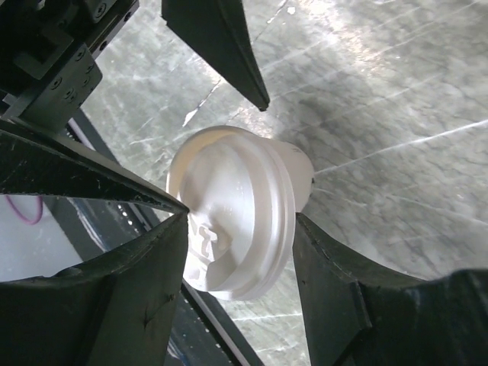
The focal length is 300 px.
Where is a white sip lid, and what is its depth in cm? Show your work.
Location: (242, 183)
Opposite edges: (204, 291), (254, 135)
Size in pixels = sqrt((254 - 204)^2 + (291 - 135)^2) = 164 px
Real size: about 8.2 cm
Distance from the camera = focal length * real size / size in pixels = 300 * 8.2 / 164 = 15.0 cm
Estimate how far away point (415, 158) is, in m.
0.232
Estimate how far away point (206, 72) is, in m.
0.299
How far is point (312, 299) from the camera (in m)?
0.098
